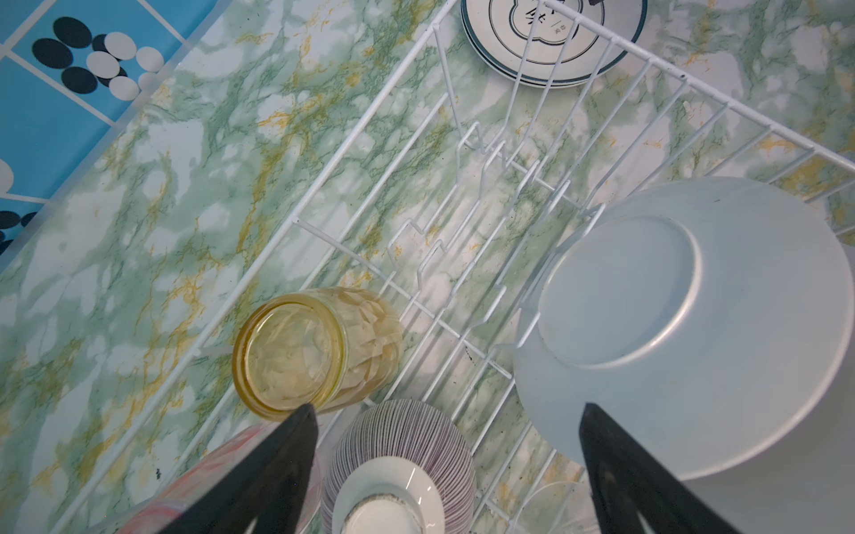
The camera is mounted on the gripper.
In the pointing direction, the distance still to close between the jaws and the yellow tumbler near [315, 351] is 60 millimetres.
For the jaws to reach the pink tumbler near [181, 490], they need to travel 140 millimetres left, 92 millimetres down and 29 millimetres forward.
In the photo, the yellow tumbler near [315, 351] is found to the left of the gripper.
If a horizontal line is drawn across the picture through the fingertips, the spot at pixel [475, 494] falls below it.
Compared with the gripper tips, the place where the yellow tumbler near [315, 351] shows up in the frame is higher.
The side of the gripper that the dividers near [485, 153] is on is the right.
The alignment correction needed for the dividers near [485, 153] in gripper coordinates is 42 millimetres right and 32 millimetres up.
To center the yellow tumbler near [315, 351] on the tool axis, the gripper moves 69 millimetres left and 32 millimetres down.
